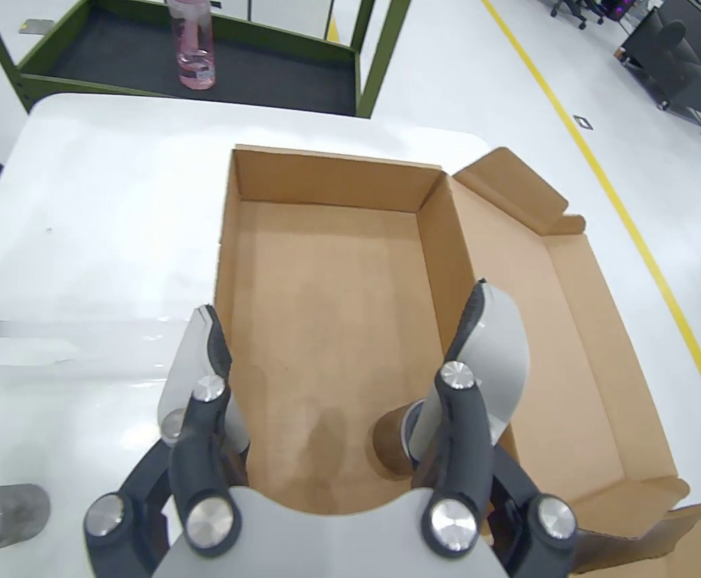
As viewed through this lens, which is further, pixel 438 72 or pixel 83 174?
pixel 438 72

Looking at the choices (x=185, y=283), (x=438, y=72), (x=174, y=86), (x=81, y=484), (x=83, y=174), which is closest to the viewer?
(x=81, y=484)

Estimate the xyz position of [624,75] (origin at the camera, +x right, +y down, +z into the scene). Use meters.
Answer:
(2.310, -1.812, 2.629)

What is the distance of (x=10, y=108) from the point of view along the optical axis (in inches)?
42.10

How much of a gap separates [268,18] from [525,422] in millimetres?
2056

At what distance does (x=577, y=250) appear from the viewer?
44.4 cm

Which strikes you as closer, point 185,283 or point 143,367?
point 143,367

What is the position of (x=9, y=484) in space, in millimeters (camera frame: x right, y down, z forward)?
(-248, 142, 204)

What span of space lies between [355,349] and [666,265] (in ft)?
6.422

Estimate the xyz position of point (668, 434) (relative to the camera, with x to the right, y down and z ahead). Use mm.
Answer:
(1128, 515, 1062)

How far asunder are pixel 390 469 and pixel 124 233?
330 mm

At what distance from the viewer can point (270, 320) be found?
0.298 metres

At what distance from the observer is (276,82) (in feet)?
2.479

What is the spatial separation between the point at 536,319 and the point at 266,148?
31.3 cm

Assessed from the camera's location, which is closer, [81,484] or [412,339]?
[81,484]

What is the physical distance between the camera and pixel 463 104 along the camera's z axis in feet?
5.559

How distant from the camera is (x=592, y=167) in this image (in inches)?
68.12

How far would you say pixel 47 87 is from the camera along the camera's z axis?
55.6cm

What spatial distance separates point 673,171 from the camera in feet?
6.633

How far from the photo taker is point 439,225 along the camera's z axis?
34.8 cm

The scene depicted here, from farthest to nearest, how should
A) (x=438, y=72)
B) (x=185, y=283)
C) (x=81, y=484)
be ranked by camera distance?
(x=438, y=72)
(x=185, y=283)
(x=81, y=484)

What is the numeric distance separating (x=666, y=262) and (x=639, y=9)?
3888mm

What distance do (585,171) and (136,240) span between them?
6.796 ft
